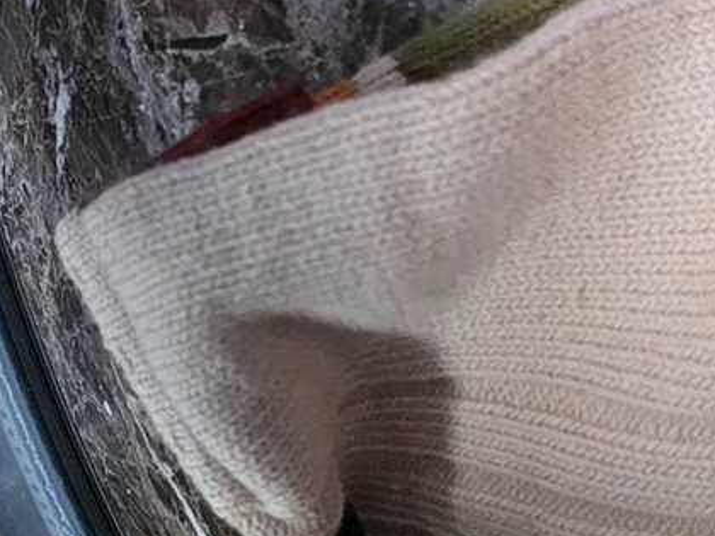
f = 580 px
Query: The point at (60, 189) closer than the point at (200, 279)? (Y/N)
Result: N.
Query: i need the depth for the point at (336, 266)
Result: Close to 62 mm.
Query: How far apart are the point at (218, 424) and the point at (336, 266) in real space, point to point?
Result: That's roughly 22 mm.
